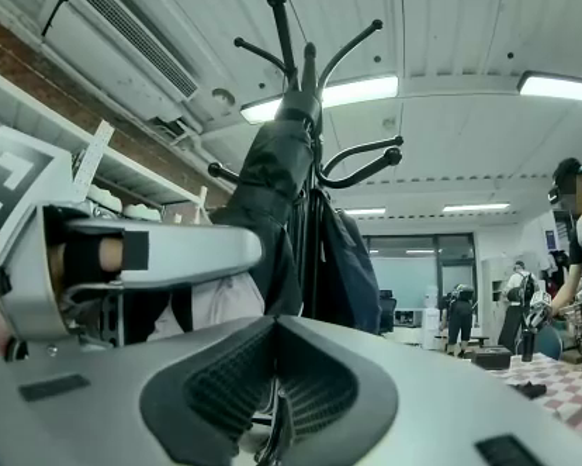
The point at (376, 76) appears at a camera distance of 114 cm.
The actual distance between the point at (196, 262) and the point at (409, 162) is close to 311 cm.
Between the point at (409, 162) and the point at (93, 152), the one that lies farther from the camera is the point at (409, 162).
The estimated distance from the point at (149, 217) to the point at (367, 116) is 221 cm.
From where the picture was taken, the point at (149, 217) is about 146 cm away.
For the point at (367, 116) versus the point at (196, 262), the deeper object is the point at (367, 116).
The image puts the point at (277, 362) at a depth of 10 cm.
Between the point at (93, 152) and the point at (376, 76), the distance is 185 cm.
